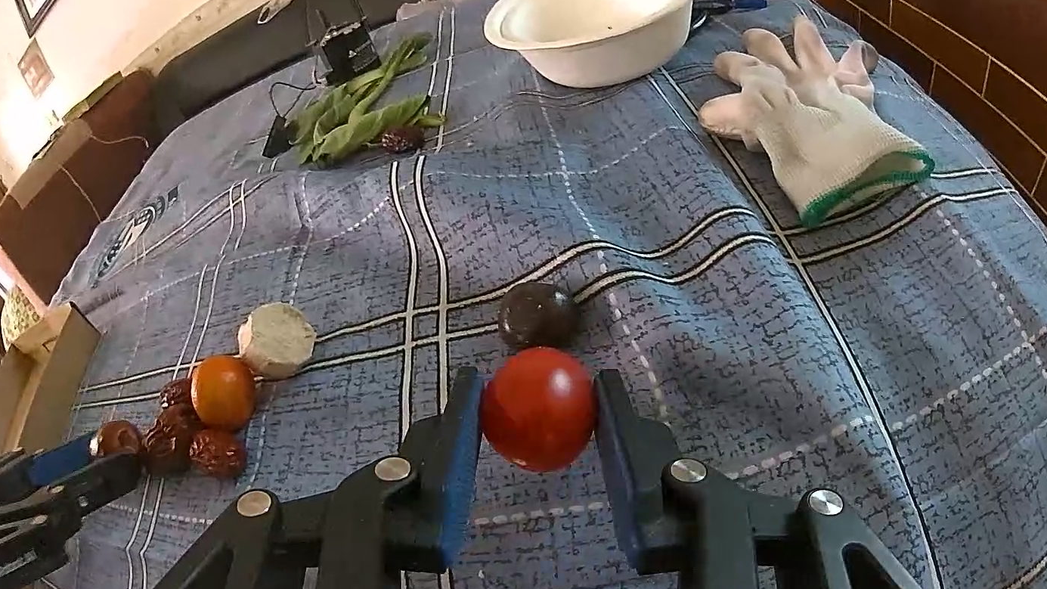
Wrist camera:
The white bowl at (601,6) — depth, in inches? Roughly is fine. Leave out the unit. 12
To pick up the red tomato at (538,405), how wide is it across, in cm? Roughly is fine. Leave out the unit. 3
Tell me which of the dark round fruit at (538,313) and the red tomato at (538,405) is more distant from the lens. dark round fruit
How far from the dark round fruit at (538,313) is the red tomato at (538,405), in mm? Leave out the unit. 51
